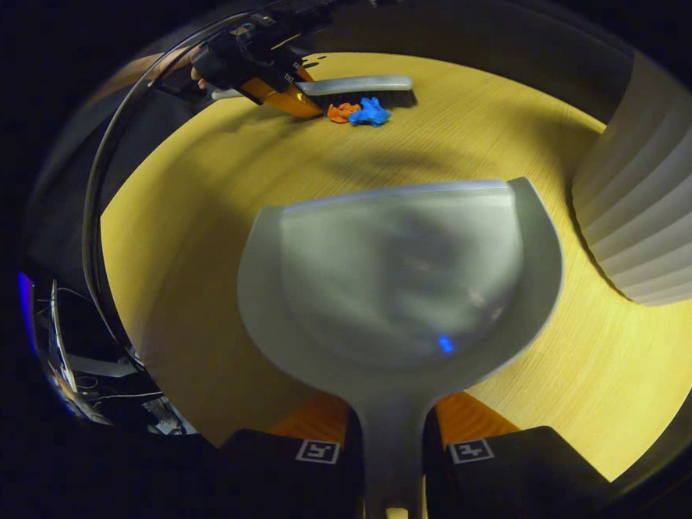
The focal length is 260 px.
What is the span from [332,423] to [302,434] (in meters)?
0.02

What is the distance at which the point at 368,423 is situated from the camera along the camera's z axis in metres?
0.09

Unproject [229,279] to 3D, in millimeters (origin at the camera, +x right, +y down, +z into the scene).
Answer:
(-111, 19, 217)

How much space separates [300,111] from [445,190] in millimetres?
232

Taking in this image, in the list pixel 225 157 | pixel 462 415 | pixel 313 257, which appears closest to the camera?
pixel 462 415

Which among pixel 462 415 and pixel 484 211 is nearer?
pixel 462 415

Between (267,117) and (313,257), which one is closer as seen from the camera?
(313,257)

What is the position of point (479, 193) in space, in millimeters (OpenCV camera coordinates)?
(89, -52, 147)

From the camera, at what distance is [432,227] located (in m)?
0.16

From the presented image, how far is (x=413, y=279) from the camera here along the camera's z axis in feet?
0.51

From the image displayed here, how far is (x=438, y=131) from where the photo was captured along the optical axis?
22.4cm

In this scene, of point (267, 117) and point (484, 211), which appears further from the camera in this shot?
point (267, 117)

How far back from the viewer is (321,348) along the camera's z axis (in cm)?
15.4

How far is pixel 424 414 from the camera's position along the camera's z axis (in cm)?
8.9

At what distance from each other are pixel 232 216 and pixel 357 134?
169 millimetres

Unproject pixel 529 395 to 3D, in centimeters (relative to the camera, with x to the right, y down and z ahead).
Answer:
(11.7, 10.4, 10.8)

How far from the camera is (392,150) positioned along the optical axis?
0.23 metres

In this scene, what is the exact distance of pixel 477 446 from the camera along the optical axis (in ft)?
0.17

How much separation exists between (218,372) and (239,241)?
0.467ft

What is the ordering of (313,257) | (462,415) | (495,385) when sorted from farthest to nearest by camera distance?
(313,257) > (495,385) > (462,415)

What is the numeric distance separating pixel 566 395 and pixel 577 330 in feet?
0.19

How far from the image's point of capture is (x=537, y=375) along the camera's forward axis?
11.2 cm

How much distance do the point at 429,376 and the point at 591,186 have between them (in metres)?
0.20
